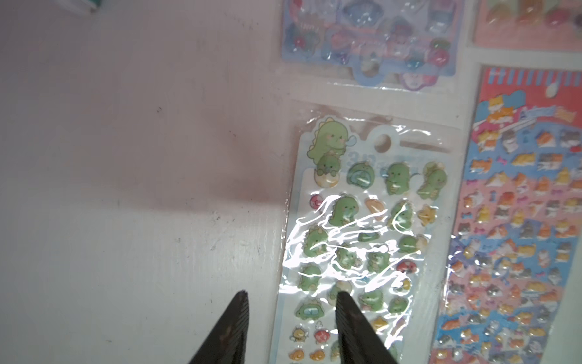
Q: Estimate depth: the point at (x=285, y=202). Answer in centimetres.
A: It's roughly 13.2 centimetres from the lens.
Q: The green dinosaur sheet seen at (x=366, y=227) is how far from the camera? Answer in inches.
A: About 5.5 inches.
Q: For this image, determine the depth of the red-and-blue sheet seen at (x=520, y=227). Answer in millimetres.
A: The depth is 149 millimetres.
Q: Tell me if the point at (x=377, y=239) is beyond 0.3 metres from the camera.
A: No.
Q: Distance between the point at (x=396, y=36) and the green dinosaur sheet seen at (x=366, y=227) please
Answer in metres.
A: It comes to 0.102 metres.
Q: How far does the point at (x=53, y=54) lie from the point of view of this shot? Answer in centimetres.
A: Approximately 10.7 centimetres.
